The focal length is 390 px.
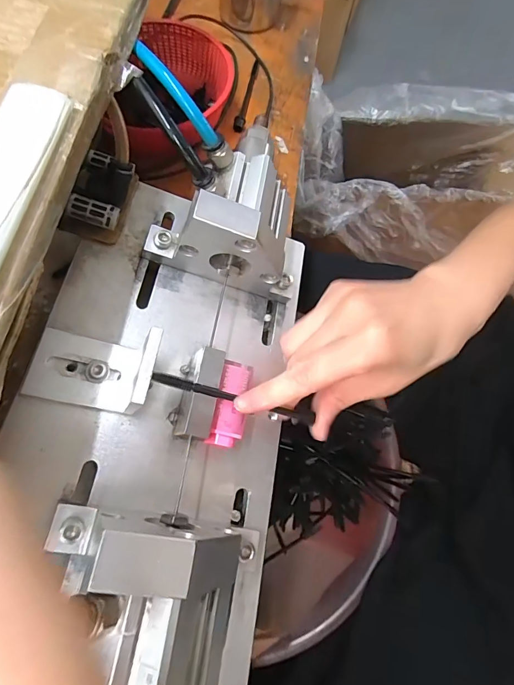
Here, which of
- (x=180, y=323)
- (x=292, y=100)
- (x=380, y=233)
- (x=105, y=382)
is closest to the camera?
(x=105, y=382)

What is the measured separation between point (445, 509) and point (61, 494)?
0.35 meters

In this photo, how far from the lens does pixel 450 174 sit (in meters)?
0.88

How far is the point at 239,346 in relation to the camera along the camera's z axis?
27.2 centimetres

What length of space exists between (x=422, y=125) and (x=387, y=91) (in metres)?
0.11

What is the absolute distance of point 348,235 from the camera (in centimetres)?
74.4

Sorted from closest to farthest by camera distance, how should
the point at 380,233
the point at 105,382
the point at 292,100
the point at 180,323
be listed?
the point at 105,382, the point at 180,323, the point at 292,100, the point at 380,233

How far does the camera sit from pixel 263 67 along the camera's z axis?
14.86 inches

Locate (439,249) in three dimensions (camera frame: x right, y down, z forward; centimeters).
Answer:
(35.5, -18.4, 75.5)

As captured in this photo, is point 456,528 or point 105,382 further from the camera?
point 456,528

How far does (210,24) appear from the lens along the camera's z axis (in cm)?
37.2

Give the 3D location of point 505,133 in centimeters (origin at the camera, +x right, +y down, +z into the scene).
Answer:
(54.1, -45.7, 81.4)

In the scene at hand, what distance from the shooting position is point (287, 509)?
1.590 feet

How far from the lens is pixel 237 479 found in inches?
9.84

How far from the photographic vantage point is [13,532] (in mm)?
78

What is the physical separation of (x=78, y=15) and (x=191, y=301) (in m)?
0.17

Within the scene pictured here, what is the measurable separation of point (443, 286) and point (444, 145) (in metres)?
0.79

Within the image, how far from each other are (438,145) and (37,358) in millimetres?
935

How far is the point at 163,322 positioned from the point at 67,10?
18.3 centimetres

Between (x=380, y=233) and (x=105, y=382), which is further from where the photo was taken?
(x=380, y=233)

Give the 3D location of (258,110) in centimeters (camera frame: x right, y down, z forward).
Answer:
(0.1, -22.6, 35.5)

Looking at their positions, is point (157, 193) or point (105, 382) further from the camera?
point (157, 193)

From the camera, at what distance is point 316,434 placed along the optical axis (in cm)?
23.8
